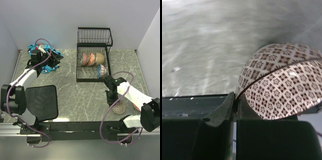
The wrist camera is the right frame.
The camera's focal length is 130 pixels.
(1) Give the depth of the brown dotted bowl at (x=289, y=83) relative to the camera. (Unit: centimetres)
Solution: 18.3 centimetres
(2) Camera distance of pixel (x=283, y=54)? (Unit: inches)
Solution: 4.4 inches
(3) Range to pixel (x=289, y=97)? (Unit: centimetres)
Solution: 18.9 centimetres
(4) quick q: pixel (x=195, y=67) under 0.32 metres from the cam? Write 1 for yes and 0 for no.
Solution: 1
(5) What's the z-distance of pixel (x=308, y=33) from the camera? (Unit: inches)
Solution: 6.0 inches
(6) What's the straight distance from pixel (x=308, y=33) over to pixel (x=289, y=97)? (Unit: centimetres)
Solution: 8.8 centimetres
